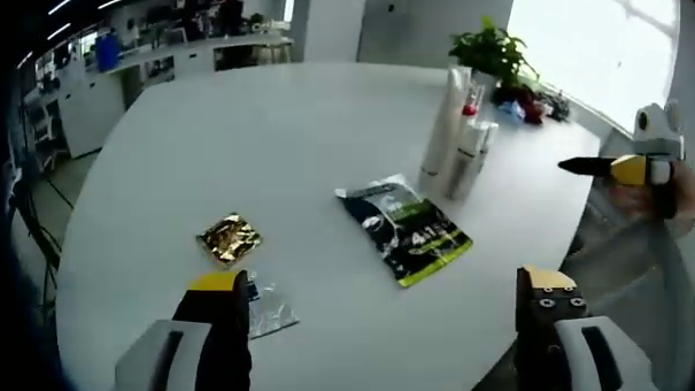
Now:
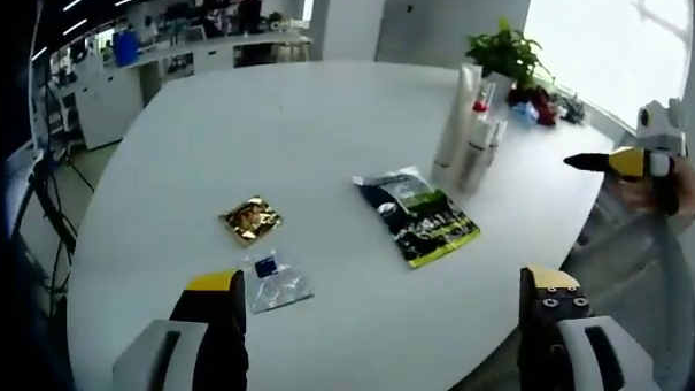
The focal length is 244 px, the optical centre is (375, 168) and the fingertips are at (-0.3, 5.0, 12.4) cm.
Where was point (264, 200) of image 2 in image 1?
[242, 218]
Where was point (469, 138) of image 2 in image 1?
[458, 144]
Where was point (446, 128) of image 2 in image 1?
[433, 133]
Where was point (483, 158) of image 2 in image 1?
[473, 164]
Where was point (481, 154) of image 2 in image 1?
[472, 161]
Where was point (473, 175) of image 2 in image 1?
[464, 183]
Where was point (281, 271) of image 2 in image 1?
[263, 296]
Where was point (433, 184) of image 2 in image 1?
[421, 193]
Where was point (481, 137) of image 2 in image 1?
[472, 143]
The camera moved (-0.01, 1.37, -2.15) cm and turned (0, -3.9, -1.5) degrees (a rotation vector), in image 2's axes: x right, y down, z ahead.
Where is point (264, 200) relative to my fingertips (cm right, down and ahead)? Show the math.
Same point in image 1: (242, 218)
Lens distortion: too large to triangulate
Depth ≈ 28.8 cm
Right of the camera ≈ -14.2 cm
Down from the camera ≈ 4.2 cm
Offset = (right, down, depth) − fingertips = (-14.2, 4.2, 28.8) − (-0.3, 5.0, 12.4) = (-13.9, -0.8, 16.4) cm
Between the fingers? no
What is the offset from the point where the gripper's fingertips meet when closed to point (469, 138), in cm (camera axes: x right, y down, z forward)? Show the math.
Same point in image 1: (458, 144)
Lens distortion: small
Corrected for the turn = (458, 144) rotated by (0, 3.9, 1.5) degrees = (478, 146)
Shift in x = 478 − 469 = 9 px, too small to triangulate
Depth ≈ 32.4 cm
Right of the camera ≈ 13.2 cm
Down from the camera ≈ -4.2 cm
Offset = (right, down, depth) − fingertips = (13.2, -4.2, 32.4) − (-0.3, 5.0, 12.4) = (13.5, -9.2, 20.0) cm
Between the fingers? no
